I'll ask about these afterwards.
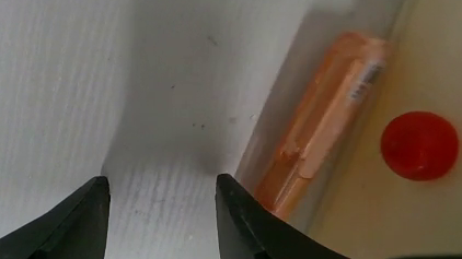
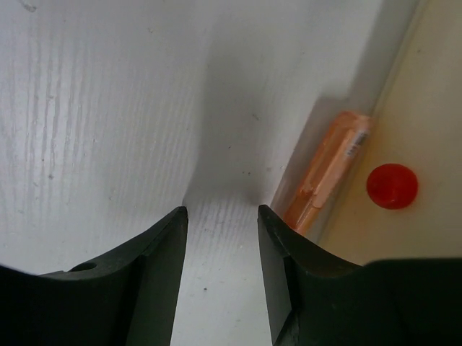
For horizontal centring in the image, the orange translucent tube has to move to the left.
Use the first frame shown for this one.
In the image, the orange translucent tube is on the right.
